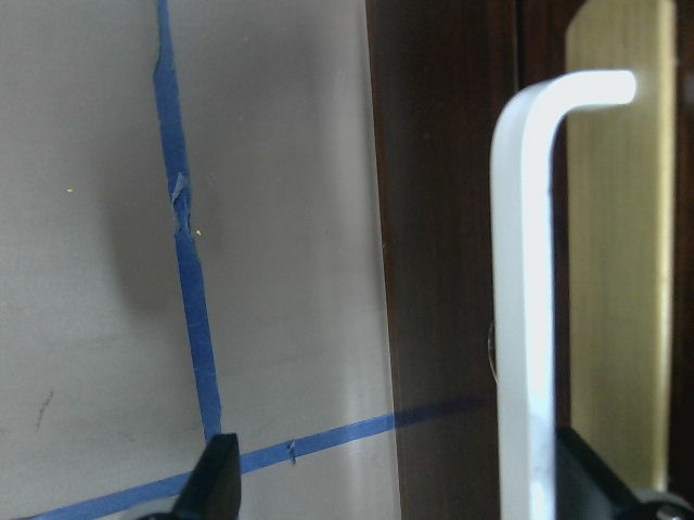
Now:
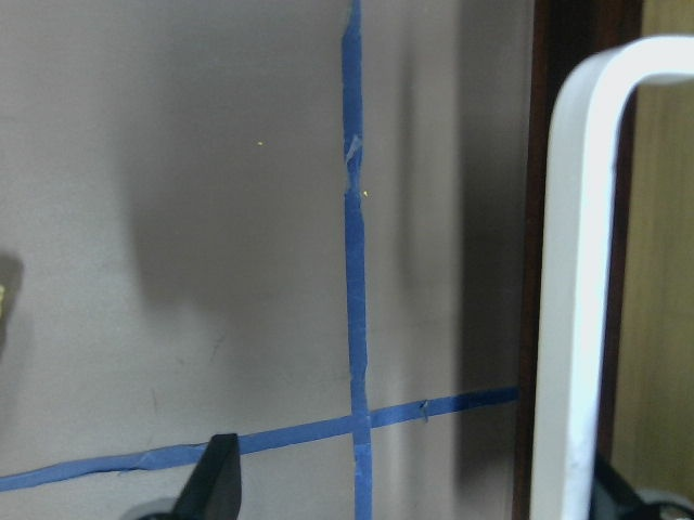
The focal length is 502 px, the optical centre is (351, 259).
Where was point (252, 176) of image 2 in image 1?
[63, 225]
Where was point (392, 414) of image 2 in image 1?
[255, 459]
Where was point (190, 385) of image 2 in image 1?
[15, 454]
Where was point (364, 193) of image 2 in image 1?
[197, 232]
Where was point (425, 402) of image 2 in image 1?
[292, 442]
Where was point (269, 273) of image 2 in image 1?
[95, 326]
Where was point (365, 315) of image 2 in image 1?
[213, 360]
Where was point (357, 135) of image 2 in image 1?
[182, 173]
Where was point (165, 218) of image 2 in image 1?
out of view
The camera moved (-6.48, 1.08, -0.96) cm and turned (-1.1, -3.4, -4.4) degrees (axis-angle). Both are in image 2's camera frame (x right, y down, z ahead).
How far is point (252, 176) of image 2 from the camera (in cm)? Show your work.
Same point in image 1: (63, 225)
Lens distortion: small
Without the rotation = (63, 225) rotated by (1.1, 3.4, 4.4) degrees = (104, 196)
Disparity in x = 104 - 252 = -148 px
Pixels from centre = 104 - 351 = -247 px
Depth = (focal length · move right - pixels from centre · move ahead) / disparity = (502 · (-6.48) - (-247) · (-0.96)) / (-148) = (-3252.96 - 237.12) / (-148) = -3490.08 / (-148) = 23.6 cm
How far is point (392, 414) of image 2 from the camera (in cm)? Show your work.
Same point in image 1: (255, 459)
Lens distortion: small
Without the rotation = (255, 459) rotated by (1.1, 3.4, 4.4) degrees = (272, 439)
Disparity in x = 272 - 392 = -120 px
Pixels from centre = 272 - 351 = -79 px
Depth = (focal length · move right - pixels from centre · move ahead) / disparity = (502 · (-6.48) - (-79) · (-0.96)) / (-120) = (-3252.96 - 75.84) / (-120) = -3328.8 / (-120) = 27.7 cm
